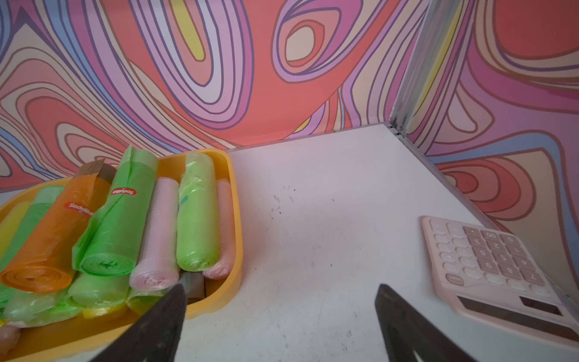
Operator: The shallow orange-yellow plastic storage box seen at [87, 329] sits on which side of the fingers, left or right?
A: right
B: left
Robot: B
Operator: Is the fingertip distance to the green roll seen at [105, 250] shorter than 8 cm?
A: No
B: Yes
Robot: A
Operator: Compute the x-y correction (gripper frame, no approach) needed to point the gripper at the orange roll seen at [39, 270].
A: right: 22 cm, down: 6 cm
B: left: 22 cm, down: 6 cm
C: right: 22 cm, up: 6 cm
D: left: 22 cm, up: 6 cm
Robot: B
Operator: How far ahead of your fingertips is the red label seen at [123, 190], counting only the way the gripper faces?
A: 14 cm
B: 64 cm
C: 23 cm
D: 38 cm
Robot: A
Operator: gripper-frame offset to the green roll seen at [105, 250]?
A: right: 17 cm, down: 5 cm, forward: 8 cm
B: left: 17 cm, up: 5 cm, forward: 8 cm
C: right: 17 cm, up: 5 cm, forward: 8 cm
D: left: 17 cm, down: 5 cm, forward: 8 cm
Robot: D
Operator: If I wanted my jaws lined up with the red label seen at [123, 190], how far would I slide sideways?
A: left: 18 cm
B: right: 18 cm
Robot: A
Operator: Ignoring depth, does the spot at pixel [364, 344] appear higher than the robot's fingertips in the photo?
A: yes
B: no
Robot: B
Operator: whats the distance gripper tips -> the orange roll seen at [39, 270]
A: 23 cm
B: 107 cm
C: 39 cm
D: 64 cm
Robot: A
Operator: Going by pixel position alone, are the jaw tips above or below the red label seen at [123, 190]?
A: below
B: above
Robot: A
